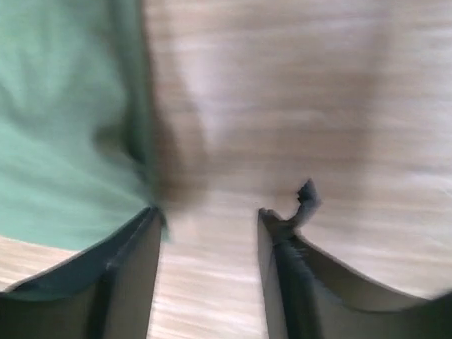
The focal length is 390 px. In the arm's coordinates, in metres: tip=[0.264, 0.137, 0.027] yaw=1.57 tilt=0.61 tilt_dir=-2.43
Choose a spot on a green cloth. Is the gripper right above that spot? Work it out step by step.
Green cloth: pixel (23, 130)
Where the gripper would land: (224, 199)
Offset right in the image ≈ -0.103 m
Offset up in the image ≈ 0.017 m
Image right, in the arm's axes = (cos(yaw), sin(yaw)) = (cos(1.57), sin(1.57)) = (0.001, 1.000)
Image up, in the arm's axes = (-sin(yaw), cos(yaw)) = (-1.000, 0.001)
Move = offset right × image right + offset up × image up = -0.103 × (0.001, 1.000) + 0.017 × (-1.000, 0.001) = (-0.017, -0.103) m
New position = tip + move = (0.264, 0.137) + (-0.017, -0.103) = (0.247, 0.034) m
Length of the move = √((-0.017)² + (-0.103)²) = 0.104 m
Lined up (within 0.02 m)? 0.104 ≥ 0.02, so no
